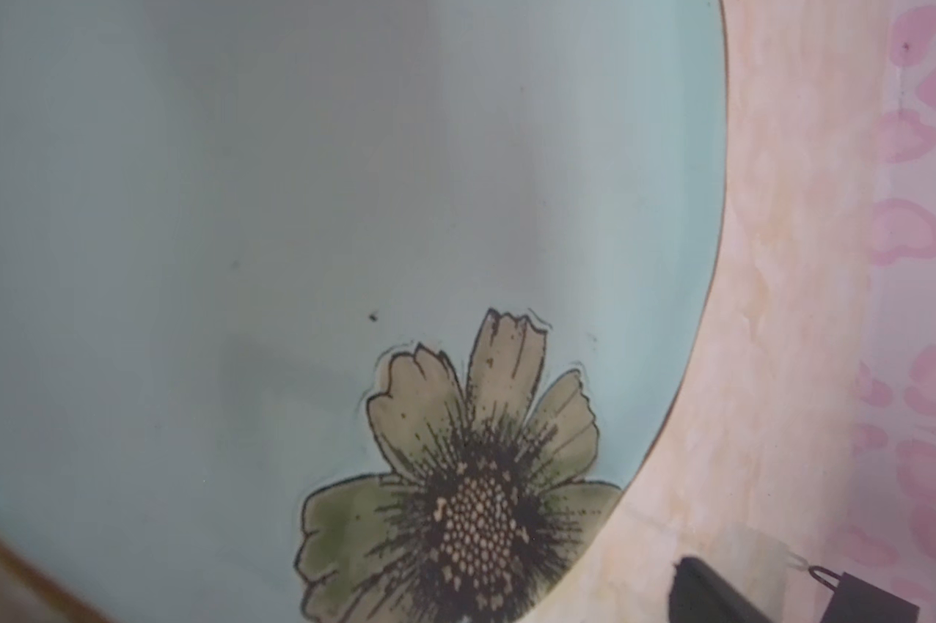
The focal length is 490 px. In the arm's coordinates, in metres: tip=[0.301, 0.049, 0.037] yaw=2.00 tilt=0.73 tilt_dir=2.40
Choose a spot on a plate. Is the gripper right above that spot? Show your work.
Plate: at (256, 160)
Where the gripper would land: (374, 540)
Error right in the image ≈ -0.017 m
Error up in the image ≈ 0.075 m
Image right, in the arm's axes = (cos(yaw), sin(yaw)) = (cos(2.00), sin(2.00)) = (-0.416, 0.909)
Image up, in the arm's axes = (-sin(yaw), cos(yaw)) = (-0.909, -0.416)
Move = error right × image right + error up × image up = -0.017 × (-0.416, 0.909) + 0.075 × (-0.909, -0.416) = (-0.061, -0.047) m
Target = tip + move = (0.301, 0.049) + (-0.061, -0.047) = (0.240, 0.002) m
Distance to move = √((-0.061)² + (-0.047)²) = 0.077 m
Lined up (within 0.02 m)? 0.077 ≥ 0.02, so no
